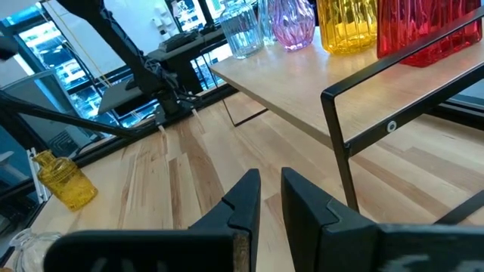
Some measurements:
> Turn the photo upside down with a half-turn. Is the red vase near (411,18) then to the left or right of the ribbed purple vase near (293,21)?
left
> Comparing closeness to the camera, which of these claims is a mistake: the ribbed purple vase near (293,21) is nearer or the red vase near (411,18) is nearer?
the ribbed purple vase is nearer
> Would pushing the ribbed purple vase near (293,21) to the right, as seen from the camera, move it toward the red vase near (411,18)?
yes
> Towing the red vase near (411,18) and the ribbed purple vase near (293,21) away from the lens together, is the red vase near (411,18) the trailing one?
yes
